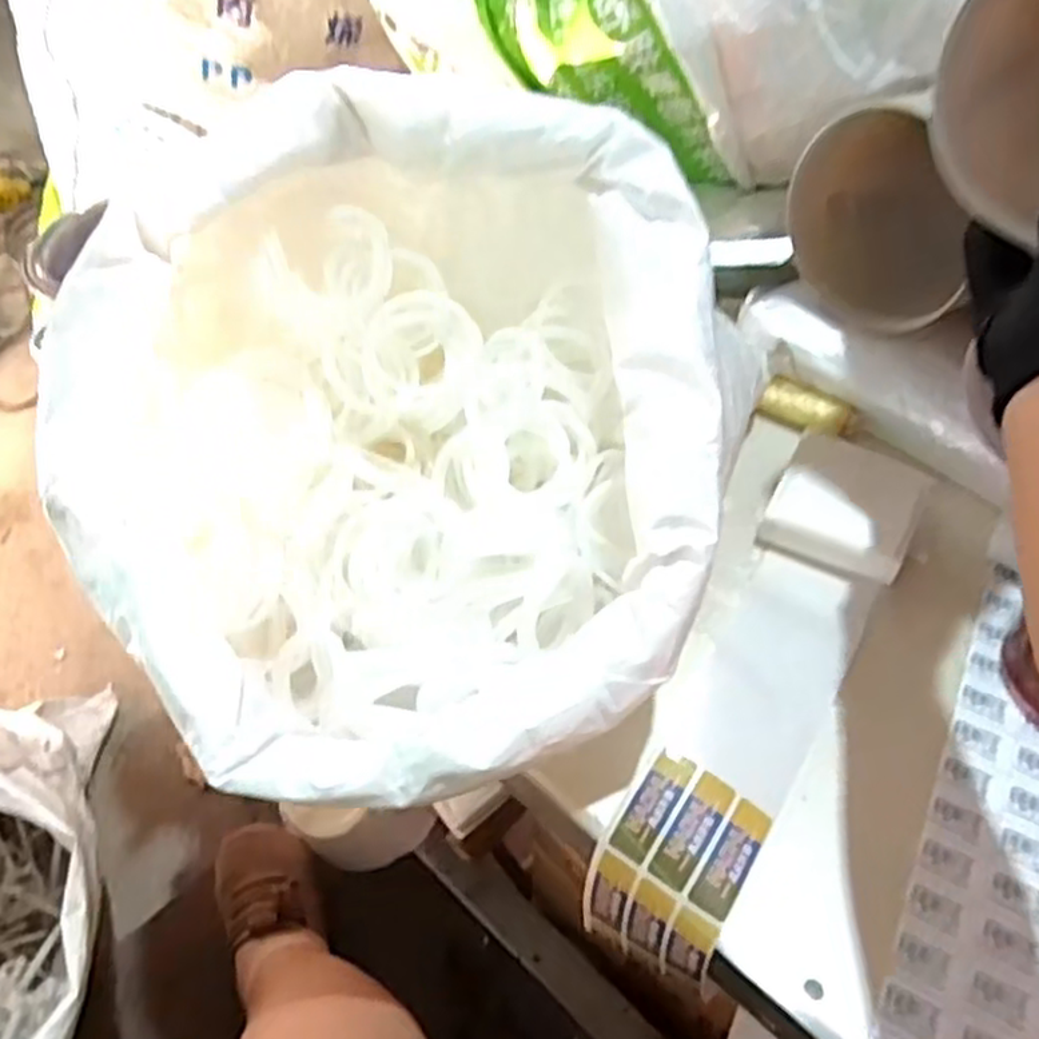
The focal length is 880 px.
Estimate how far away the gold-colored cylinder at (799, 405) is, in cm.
67.4
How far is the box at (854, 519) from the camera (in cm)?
60.3
